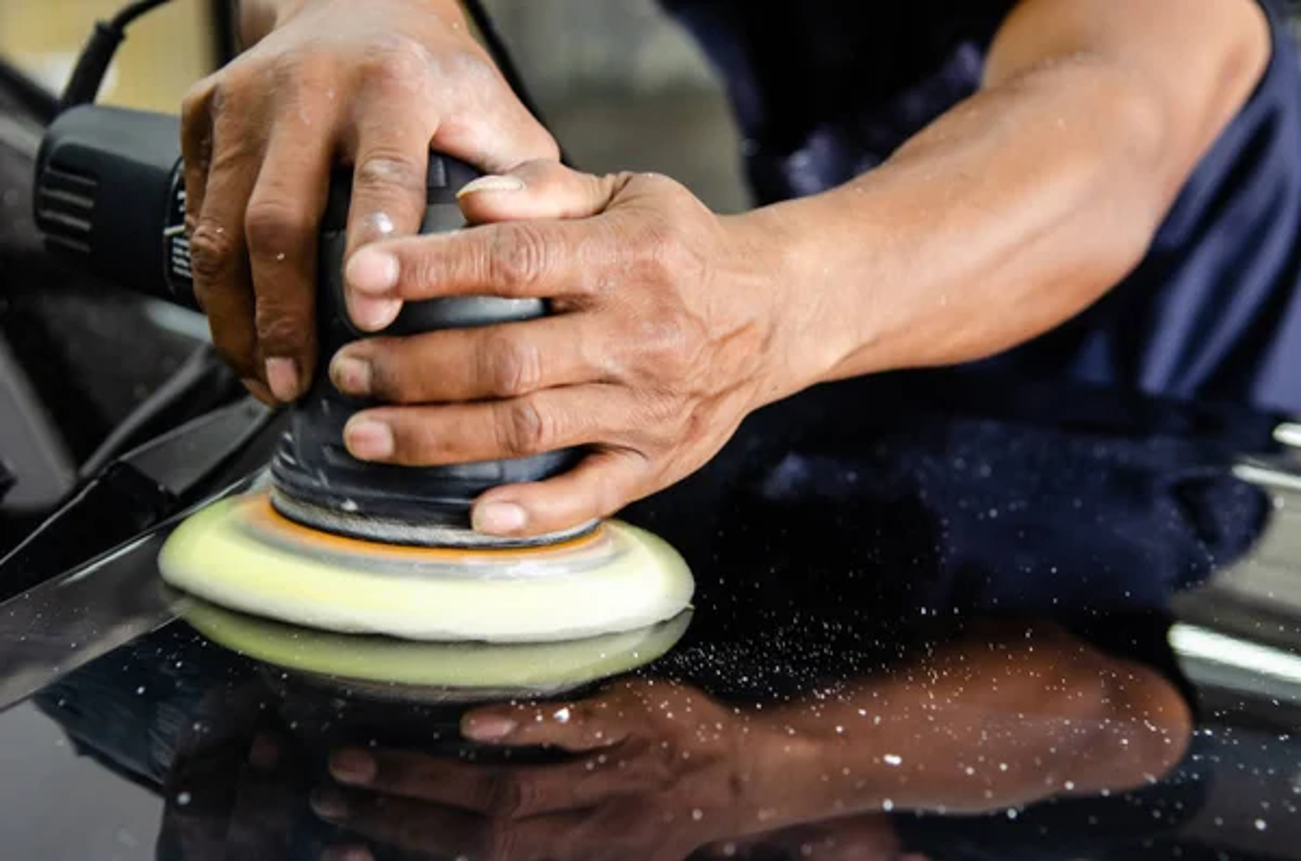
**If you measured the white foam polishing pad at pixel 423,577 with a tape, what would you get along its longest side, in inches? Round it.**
7 in

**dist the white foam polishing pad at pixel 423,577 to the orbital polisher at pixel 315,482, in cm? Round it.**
5 cm

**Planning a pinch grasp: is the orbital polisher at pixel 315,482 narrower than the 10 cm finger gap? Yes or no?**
No

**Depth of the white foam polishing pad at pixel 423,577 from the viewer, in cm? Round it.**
66 cm

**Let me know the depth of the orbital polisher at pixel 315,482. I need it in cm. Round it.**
69 cm

